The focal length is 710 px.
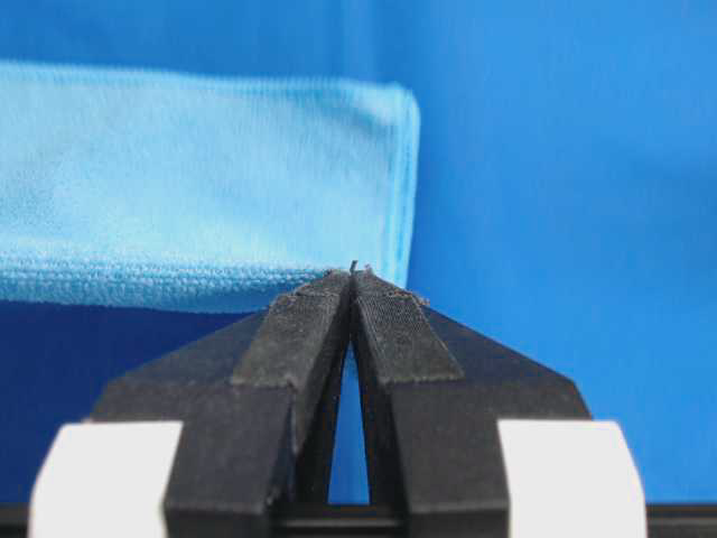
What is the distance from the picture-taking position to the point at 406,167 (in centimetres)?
20.4

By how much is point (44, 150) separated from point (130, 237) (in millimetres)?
38

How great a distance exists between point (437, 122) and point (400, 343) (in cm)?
12.1

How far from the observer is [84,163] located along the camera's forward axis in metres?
0.198

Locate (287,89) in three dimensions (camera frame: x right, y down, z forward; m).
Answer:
(-0.017, -0.051, 0.207)

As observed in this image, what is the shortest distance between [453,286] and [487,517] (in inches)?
5.24

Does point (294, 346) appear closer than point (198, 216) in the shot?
Yes

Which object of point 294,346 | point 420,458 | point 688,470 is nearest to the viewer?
point 420,458

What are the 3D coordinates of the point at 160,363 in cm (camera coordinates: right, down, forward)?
(-2.6, 1.4, 10.0)

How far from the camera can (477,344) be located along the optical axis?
10.9 centimetres

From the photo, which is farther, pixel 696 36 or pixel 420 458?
pixel 696 36

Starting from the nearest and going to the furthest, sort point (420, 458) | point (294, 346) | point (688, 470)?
point (420, 458), point (294, 346), point (688, 470)

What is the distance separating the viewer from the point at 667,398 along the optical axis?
19.7cm

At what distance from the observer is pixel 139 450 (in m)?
0.075

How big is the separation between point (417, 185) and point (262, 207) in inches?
1.82

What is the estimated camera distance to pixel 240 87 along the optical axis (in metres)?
0.207

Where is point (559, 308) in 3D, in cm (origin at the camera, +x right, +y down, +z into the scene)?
(6.1, 1.3, 20.3)

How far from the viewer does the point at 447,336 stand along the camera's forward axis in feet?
0.369

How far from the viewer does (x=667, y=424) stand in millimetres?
195

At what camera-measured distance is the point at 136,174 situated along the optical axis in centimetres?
19.8

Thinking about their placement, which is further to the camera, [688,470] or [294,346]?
[688,470]

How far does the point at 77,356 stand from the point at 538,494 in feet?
0.493
